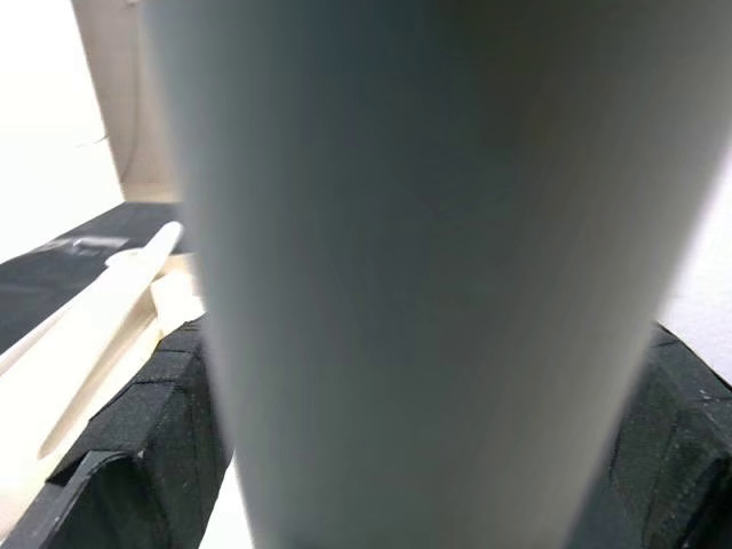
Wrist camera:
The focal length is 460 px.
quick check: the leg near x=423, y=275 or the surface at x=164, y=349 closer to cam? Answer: leg near x=423, y=275
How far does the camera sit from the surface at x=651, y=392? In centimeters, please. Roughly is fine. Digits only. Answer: 7
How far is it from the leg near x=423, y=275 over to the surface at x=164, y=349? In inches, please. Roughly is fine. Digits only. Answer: 2
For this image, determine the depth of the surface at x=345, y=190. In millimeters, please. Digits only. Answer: 41
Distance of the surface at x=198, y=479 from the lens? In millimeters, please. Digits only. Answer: 70
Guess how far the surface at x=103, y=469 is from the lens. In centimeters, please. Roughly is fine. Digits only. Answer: 6
